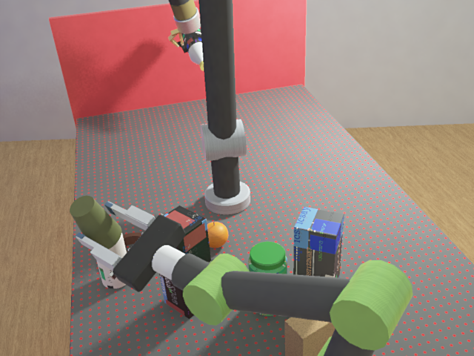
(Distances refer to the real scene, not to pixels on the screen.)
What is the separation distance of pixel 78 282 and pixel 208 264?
464 mm

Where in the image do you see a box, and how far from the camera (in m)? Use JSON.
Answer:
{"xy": [318, 243], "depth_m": 0.921}

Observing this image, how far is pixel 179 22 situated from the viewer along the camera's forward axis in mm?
1487

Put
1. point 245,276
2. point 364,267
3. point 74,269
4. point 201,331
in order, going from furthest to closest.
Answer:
point 74,269
point 201,331
point 245,276
point 364,267

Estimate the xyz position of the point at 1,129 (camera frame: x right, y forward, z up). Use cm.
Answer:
(-164.0, 359.1, 33.8)

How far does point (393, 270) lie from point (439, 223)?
85.44 inches

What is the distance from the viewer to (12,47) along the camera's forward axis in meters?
3.27

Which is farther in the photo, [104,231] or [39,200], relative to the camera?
[39,200]

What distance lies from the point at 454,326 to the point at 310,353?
0.963 ft

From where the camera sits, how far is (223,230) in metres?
1.17

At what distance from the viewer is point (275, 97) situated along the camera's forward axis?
1.88 meters

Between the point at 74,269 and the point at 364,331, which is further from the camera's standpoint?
the point at 74,269

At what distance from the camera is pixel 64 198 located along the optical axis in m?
2.99

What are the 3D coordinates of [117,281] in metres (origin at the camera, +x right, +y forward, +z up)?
(-0.251, 1.079, -0.217)

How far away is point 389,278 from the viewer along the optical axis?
1.984 ft

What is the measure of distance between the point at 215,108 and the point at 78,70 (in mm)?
794

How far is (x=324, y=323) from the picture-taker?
2.855 feet

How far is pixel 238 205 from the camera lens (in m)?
1.28
